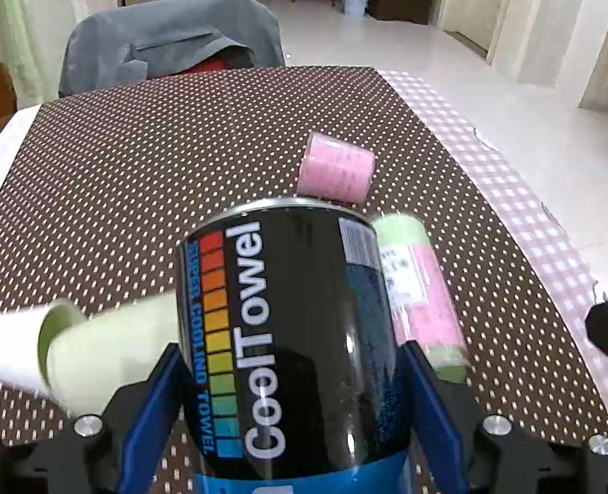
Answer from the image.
Q: What's the distance between the pale paper cup at (63, 355) and the black-and-blue CoolTowel can at (288, 333)? Roughly is fine.
A: approximately 19 centimetres
Q: Distance of the spot at (43, 192) from the lens? Roughly is fine.
A: approximately 38 centimetres
Q: Which is closest to the camera between the pale paper cup at (63, 355) and the black-and-blue CoolTowel can at (288, 333)?
A: the black-and-blue CoolTowel can
Q: What distance is the spot at (550, 326) from the camera at? Roughly is fine.
A: approximately 31 centimetres
Q: Range to the spot at (569, 66)? Roughly is fine.
A: approximately 251 centimetres
Q: In this picture, how far from the camera is the spot at (505, 10)? Roughly is fine.
A: approximately 243 centimetres
Q: Which is further into the scene, the spot at (6, 273) or the spot at (463, 7)?
A: the spot at (463, 7)
